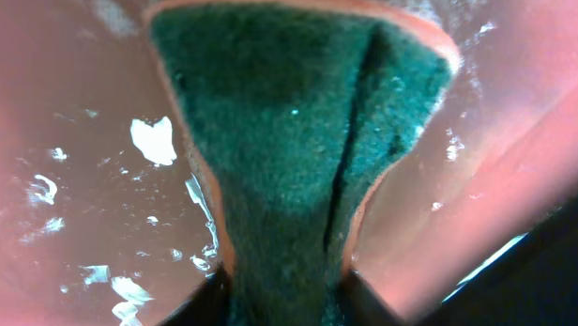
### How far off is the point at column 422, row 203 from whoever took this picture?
approx. 8.8 centimeters

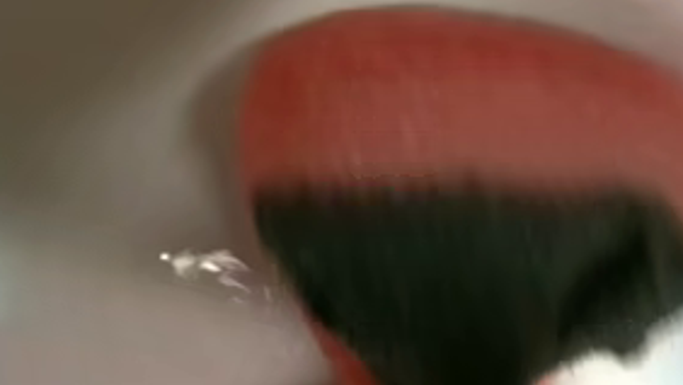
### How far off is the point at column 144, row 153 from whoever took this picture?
approx. 9.0 centimeters

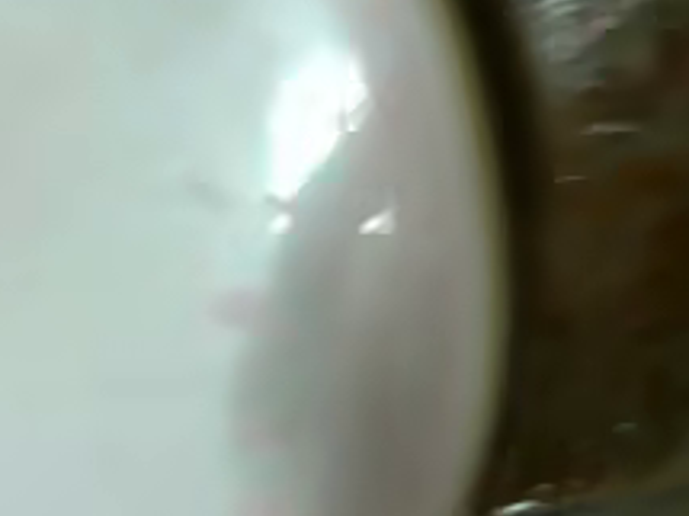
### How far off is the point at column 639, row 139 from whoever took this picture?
approx. 13.3 centimeters

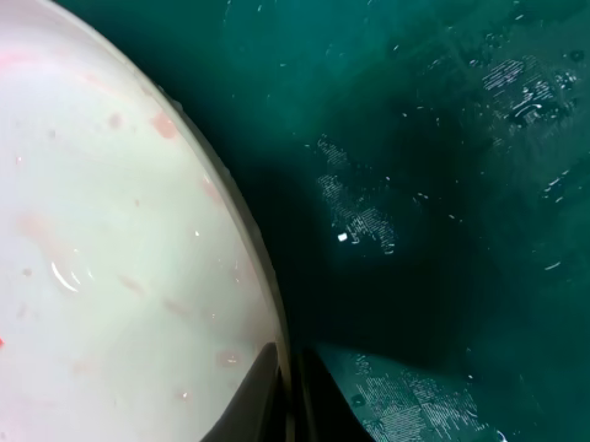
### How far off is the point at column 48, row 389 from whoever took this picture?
approx. 12.2 centimeters

